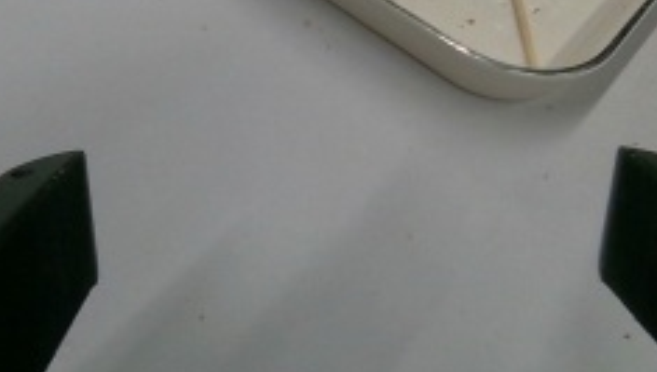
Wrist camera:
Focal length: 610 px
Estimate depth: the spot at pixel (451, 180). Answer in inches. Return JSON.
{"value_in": 6.1}

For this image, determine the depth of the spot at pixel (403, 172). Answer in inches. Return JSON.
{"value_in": 6.1}

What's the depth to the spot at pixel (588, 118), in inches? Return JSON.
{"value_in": 6.8}

